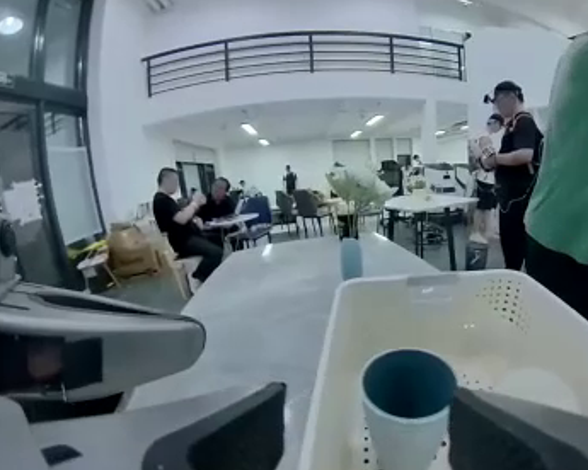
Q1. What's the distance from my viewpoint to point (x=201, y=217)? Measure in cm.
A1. 303.8 cm

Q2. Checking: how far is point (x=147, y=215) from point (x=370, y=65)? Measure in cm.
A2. 436.5 cm

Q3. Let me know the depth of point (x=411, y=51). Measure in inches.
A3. 153.2 in

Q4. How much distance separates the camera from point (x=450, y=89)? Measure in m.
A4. 3.847 m

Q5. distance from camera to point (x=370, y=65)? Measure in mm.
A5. 4041 mm

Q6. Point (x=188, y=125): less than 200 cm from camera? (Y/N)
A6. N

